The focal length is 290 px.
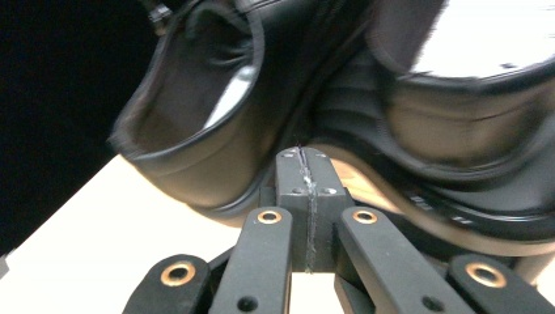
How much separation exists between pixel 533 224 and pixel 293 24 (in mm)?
160

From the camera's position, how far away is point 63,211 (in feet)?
1.481

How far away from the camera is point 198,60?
7.72 inches

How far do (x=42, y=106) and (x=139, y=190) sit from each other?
78.3 cm

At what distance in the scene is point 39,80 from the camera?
0.903 m

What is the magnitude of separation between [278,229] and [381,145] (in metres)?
0.129

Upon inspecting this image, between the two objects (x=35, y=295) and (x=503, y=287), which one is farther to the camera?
(x=35, y=295)

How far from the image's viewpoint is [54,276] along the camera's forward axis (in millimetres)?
366

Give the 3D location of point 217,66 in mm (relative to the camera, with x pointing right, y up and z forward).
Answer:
(-42, 65, 203)

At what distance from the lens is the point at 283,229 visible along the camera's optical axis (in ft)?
0.222

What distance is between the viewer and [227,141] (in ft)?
0.481

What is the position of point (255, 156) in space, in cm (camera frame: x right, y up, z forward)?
(-1.2, 0.0, 16.7)

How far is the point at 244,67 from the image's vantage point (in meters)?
0.207

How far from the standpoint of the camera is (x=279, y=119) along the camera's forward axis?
177mm

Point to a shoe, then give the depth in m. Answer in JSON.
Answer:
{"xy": [196, 138], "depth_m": 0.136}

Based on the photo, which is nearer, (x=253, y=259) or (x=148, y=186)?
(x=253, y=259)

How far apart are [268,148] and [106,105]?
43.42 inches

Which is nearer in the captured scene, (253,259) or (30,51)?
(253,259)
